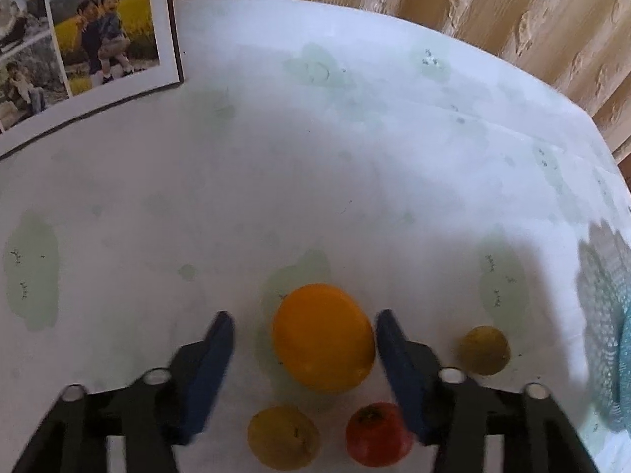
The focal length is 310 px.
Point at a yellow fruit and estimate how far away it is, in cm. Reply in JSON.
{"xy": [322, 335], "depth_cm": 10.5}
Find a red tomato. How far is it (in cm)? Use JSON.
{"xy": [377, 436], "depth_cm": 9.8}
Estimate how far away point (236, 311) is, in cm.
13.0
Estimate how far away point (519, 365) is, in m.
0.135
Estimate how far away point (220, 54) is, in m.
0.201
